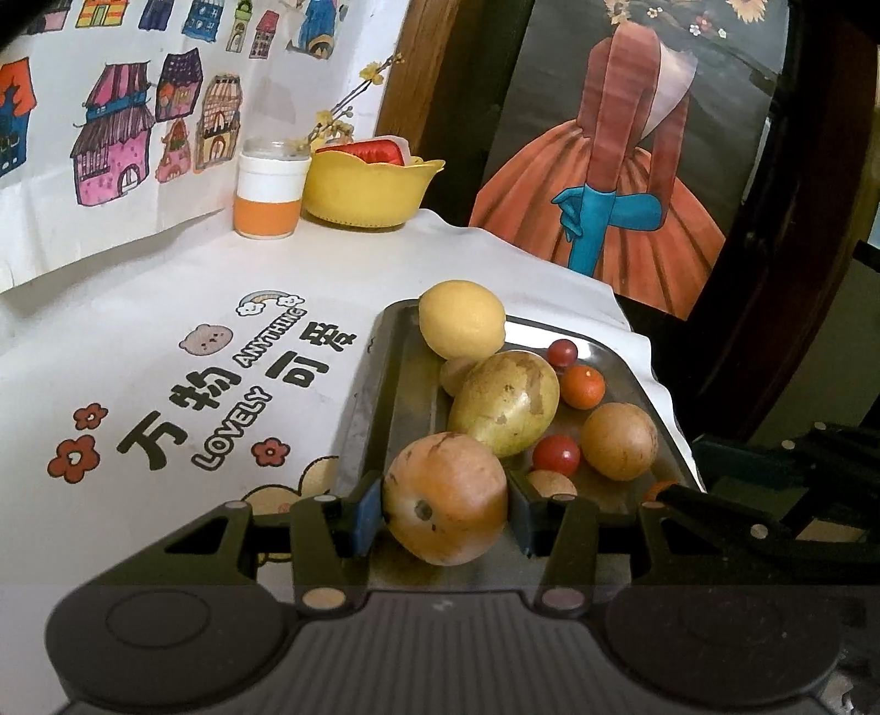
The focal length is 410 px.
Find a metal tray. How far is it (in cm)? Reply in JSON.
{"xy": [401, 403], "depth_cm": 23.9}
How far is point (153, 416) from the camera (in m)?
0.175
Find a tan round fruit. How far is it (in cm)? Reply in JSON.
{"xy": [462, 319], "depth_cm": 26.4}
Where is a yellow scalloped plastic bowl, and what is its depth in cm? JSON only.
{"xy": [346, 190], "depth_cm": 43.6}
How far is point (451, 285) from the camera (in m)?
0.272
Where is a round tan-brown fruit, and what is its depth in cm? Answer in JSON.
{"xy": [444, 487], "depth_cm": 13.1}
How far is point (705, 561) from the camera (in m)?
0.061
